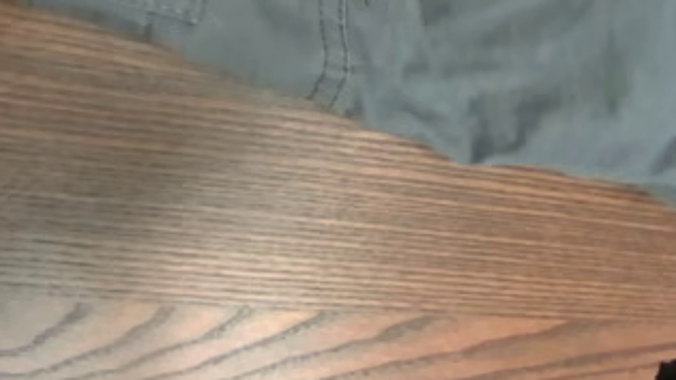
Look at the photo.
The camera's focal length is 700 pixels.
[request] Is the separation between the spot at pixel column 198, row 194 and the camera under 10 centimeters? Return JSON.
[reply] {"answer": false}
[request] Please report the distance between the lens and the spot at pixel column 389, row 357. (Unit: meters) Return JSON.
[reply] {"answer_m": 0.308}
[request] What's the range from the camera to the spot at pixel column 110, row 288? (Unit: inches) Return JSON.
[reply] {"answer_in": 10.3}
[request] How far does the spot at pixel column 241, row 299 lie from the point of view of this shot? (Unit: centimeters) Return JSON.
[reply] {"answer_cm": 27.9}
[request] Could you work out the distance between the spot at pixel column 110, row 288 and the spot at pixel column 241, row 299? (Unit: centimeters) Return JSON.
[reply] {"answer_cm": 5.0}
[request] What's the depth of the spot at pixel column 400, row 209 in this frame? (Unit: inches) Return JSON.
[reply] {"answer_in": 11.2}
